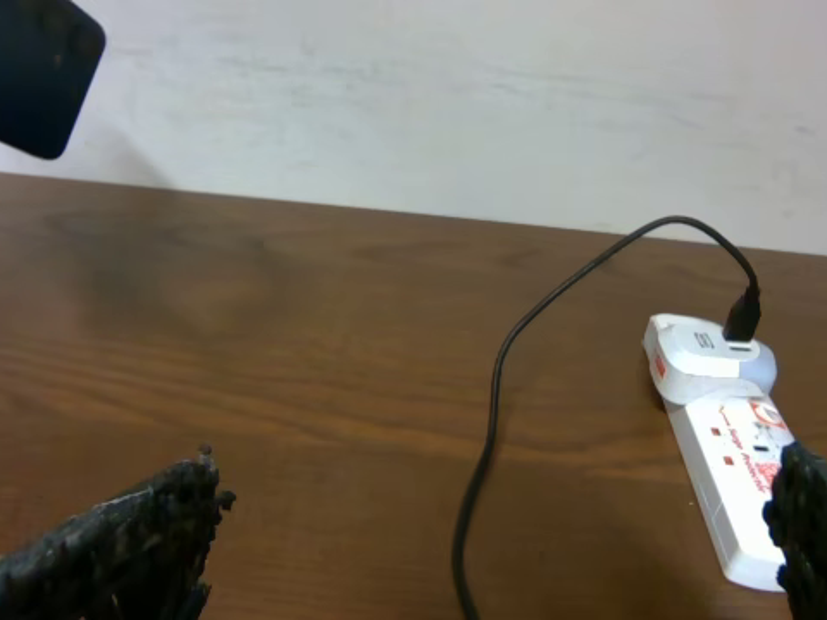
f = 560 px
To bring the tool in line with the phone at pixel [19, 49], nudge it left.
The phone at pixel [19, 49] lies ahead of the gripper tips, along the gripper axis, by 19.5 centimetres.
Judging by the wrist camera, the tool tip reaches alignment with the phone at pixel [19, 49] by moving up.
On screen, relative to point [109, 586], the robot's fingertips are higher.
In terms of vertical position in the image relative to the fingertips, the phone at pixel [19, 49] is further up.
